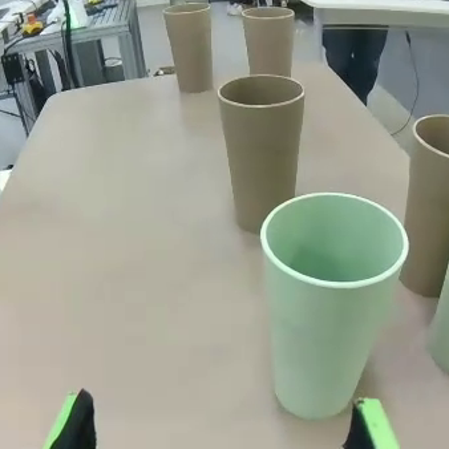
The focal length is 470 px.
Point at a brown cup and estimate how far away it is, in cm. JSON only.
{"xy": [186, 20], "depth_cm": 77.4}
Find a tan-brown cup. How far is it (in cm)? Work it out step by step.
Position in the image: (258, 186)
Edge pixels: (227, 154), (298, 154)
Apparent span = 298 - 227 = 71 px
True span ≈ 7.2 cm
Distance from the camera = focal length · true span / apparent span = 470 · 7.2 / 71 = 47.7 cm
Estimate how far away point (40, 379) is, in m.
0.41
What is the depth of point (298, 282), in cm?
25.2
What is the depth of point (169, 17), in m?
0.78
